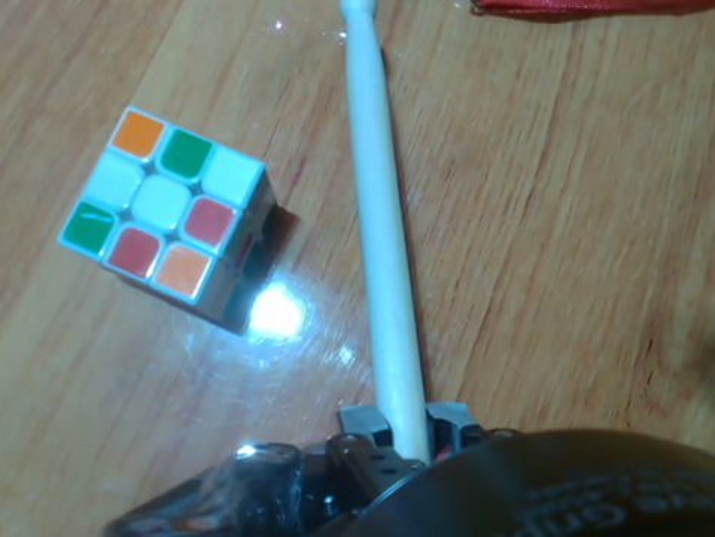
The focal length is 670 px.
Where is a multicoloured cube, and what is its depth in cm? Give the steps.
Pixel: (176, 208)
Edges: (146, 288), (216, 143)
Span in the image = √((216 − 146)² + (288 − 143)²) = 161 px
True span ≈ 5.5 cm
Depth = focal length × true span / span in the image = 670 × 5.5 / 161 = 22.9 cm
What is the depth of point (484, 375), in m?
0.27
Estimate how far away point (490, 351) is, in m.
0.27
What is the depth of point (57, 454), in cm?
27.6
